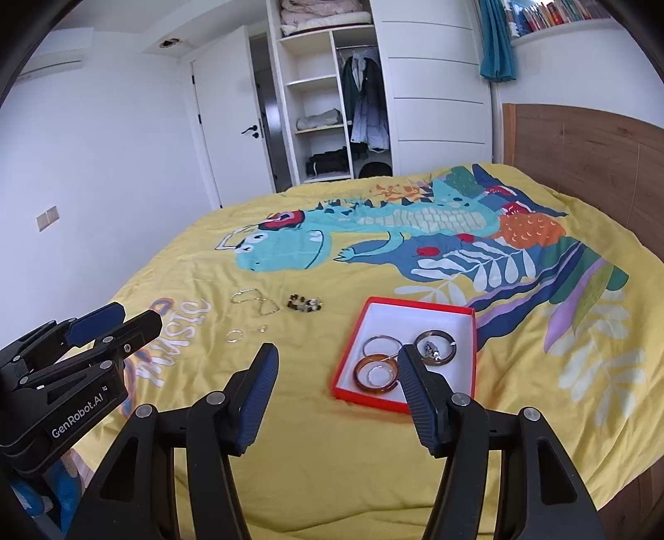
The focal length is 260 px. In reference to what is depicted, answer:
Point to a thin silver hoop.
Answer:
(235, 335)

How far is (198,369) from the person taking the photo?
0.427m

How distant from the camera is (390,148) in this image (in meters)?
1.503

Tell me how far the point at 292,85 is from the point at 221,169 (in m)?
1.138

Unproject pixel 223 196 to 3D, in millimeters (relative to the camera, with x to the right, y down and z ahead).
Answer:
(-1167, -891, 2325)

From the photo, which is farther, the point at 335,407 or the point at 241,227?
the point at 241,227

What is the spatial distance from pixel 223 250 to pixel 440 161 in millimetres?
1454

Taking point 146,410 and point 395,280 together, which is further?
point 395,280

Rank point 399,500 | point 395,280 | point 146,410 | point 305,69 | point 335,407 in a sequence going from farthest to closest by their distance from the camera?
point 305,69
point 395,280
point 335,407
point 399,500
point 146,410

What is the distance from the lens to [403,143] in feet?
4.774

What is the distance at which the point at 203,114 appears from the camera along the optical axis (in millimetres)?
1824

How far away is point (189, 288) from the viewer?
0.669 m

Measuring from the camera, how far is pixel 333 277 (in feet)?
2.033

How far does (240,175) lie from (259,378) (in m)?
2.363

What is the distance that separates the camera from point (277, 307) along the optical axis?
1.839 feet

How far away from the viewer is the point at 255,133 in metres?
1.710

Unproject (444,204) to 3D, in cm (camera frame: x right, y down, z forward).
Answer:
(41.8, -31.0, 91.2)

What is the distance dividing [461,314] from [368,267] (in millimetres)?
266
